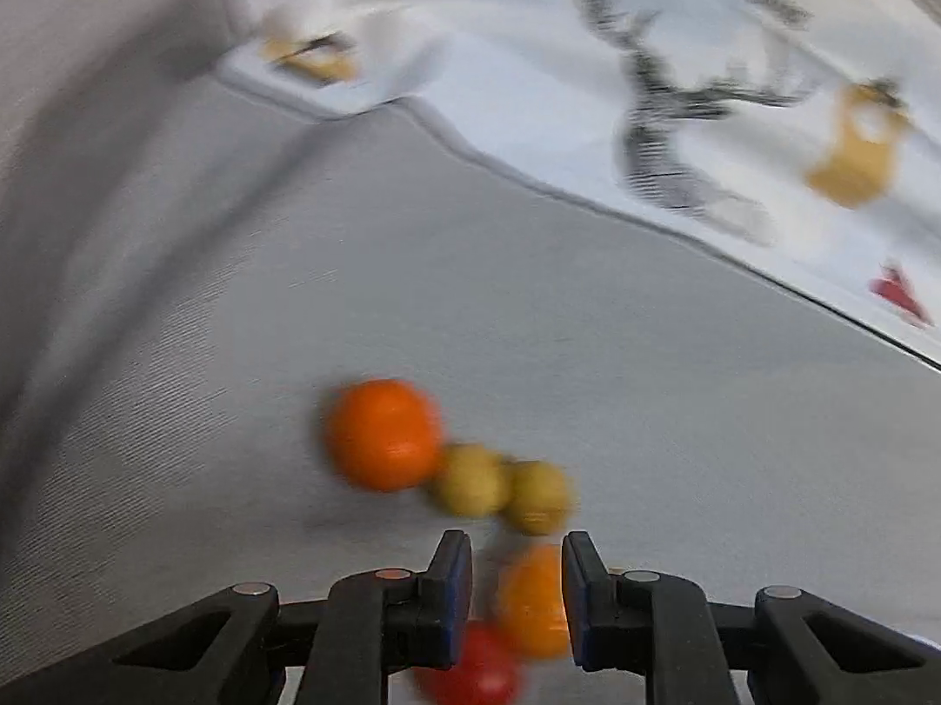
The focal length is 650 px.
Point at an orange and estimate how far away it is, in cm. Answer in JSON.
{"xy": [382, 426], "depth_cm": 21.1}
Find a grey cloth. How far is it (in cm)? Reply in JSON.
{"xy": [111, 273], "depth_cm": 21.2}
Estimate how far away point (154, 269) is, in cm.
21.9
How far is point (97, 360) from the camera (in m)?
0.196
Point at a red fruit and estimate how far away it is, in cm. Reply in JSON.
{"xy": [478, 685], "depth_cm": 18.7}
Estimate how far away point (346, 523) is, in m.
0.216
